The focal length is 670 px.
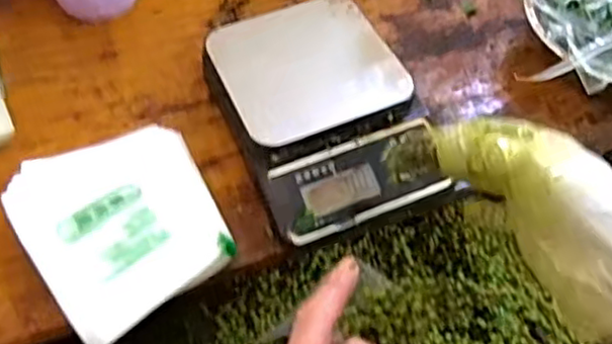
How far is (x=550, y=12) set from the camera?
1.914 feet

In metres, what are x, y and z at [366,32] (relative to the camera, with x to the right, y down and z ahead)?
(0.054, -0.124, 0.580)

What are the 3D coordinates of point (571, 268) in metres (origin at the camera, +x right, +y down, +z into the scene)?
(0.126, 0.045, 0.321)

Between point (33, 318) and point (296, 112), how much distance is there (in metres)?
0.240

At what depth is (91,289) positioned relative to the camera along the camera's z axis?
0.470 m

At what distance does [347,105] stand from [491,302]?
0.625ft

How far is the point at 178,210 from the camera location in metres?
0.513

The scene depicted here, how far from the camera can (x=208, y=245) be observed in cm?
48.9

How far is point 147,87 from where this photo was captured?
0.619m

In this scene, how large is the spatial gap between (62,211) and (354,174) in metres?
0.219

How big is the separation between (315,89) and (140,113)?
0.166 meters

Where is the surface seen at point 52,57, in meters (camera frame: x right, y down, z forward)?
(-0.243, -0.112, 0.640)

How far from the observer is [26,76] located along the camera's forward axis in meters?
0.623

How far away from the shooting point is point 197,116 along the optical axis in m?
0.594

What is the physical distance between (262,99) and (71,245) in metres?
0.176

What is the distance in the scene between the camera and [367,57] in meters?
0.564

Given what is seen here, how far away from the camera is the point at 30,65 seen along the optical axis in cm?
63.0
